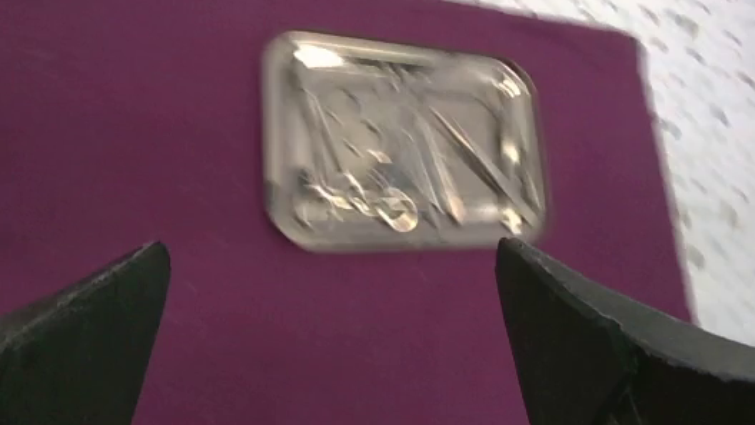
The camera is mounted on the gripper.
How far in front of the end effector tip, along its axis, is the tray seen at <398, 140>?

roughly 22.4 centimetres

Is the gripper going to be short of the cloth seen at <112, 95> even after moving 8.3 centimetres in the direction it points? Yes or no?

yes

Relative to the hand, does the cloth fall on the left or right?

left

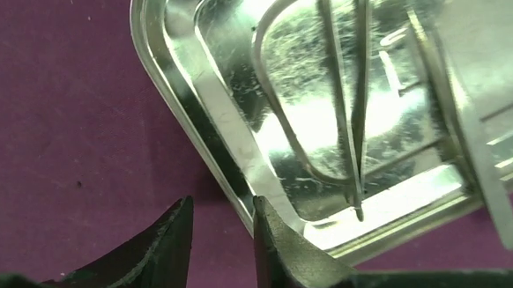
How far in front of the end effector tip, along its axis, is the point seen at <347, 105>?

roughly 3.3 centimetres

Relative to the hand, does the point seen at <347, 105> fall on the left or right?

right

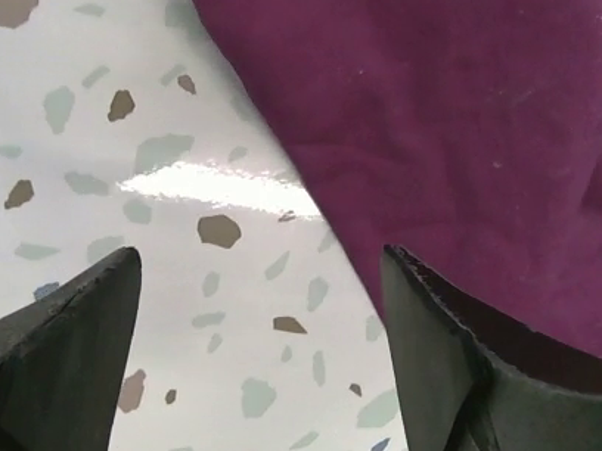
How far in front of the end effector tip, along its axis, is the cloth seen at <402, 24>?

roughly 10.5 centimetres

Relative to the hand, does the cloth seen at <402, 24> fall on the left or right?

right

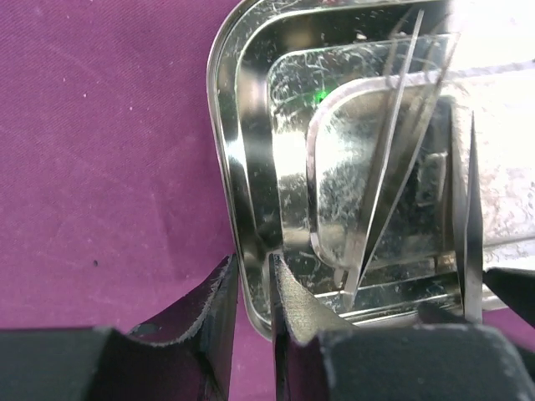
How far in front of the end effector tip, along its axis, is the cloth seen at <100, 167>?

roughly 1.8 centimetres

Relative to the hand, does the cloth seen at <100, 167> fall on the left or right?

left

